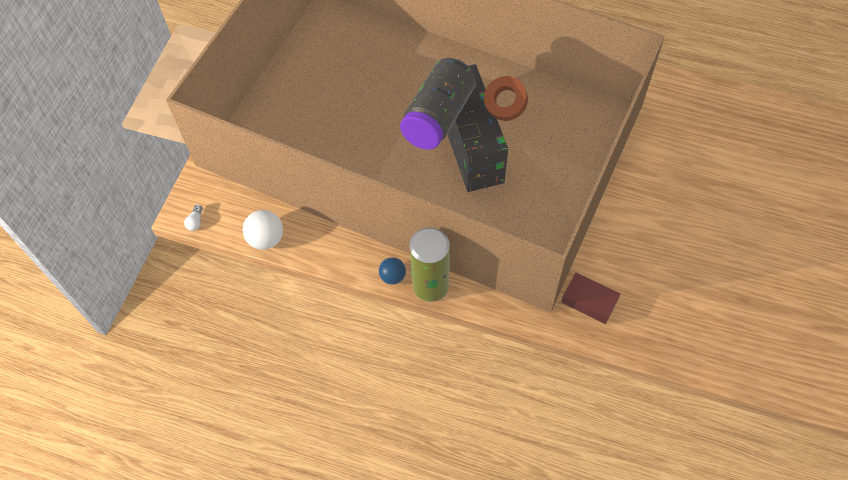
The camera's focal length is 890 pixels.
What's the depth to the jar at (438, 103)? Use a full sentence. The jar at (438, 103) appears at a camera distance of 1.24 m.
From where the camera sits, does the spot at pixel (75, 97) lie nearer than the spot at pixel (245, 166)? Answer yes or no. no
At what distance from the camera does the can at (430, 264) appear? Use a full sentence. The picture puts the can at (430, 264) at a depth of 1.18 m.
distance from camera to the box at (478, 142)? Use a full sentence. The estimated depth of the box at (478, 142) from the camera is 1.30 m.
